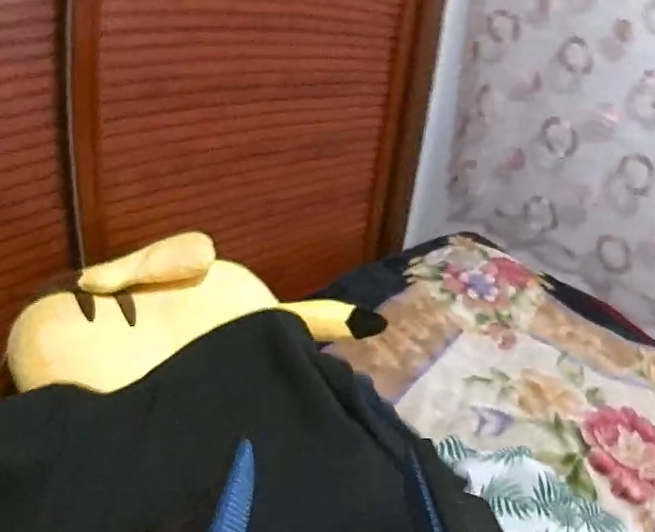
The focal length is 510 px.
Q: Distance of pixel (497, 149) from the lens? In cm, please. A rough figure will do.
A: Roughly 188 centimeters from the viewpoint.
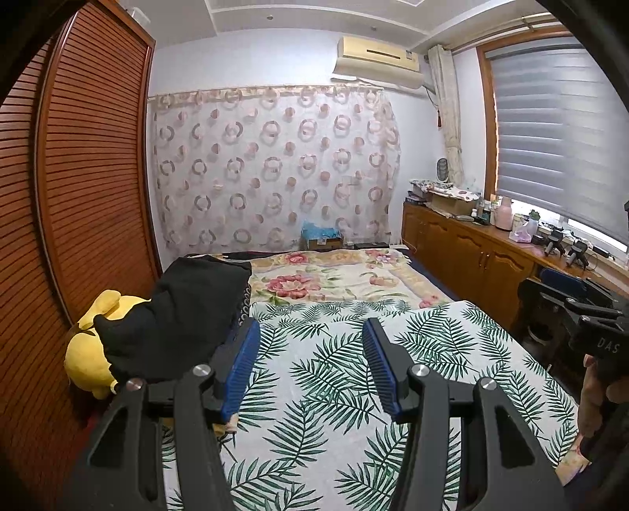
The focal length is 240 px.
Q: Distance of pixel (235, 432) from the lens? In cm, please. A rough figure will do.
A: Roughly 25 centimeters from the viewpoint.
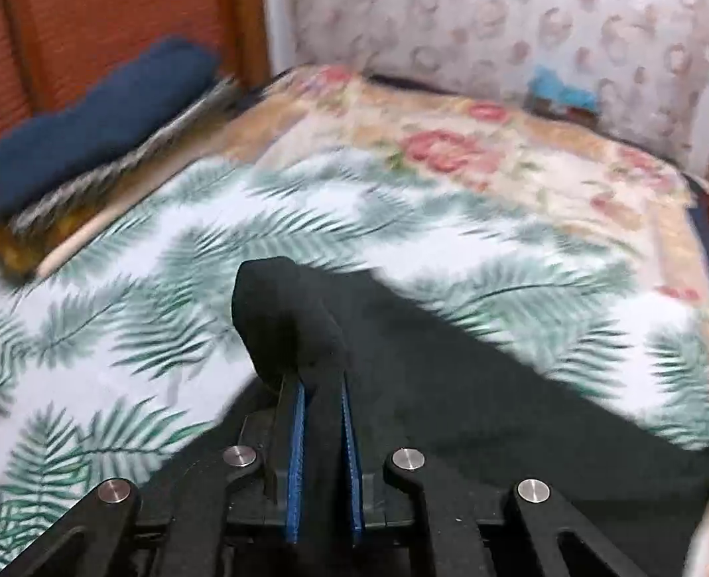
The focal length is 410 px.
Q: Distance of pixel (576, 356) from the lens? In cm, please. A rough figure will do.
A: Roughly 24 centimeters from the viewpoint.
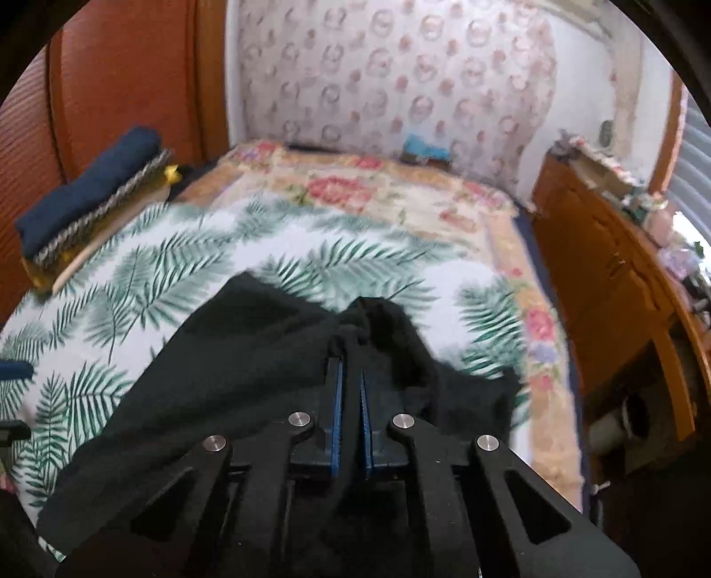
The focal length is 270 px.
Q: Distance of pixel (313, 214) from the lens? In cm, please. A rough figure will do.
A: Roughly 81 centimeters from the viewpoint.
